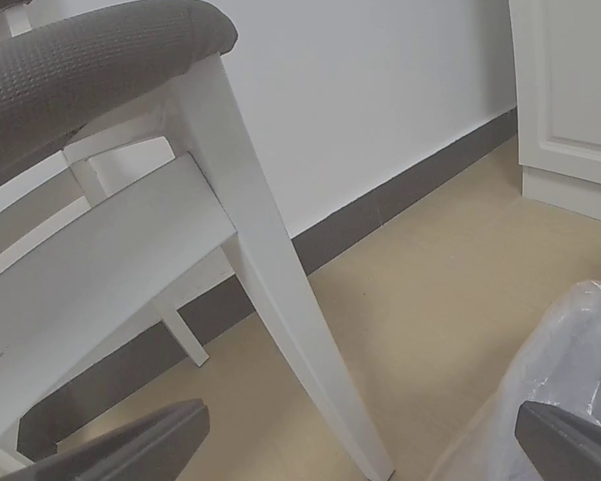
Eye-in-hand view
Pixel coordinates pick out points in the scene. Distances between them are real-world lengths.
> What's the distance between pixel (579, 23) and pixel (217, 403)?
about 83.3 cm
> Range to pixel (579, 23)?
about 36.4 cm
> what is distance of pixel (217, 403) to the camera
about 50.1 cm
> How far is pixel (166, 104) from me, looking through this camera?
about 12.5 cm
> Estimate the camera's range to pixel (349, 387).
about 22.9 cm
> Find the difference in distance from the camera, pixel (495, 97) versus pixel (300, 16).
about 30.7 cm
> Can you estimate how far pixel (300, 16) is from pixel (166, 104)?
about 50.7 cm
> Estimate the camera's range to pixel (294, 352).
about 19.5 cm
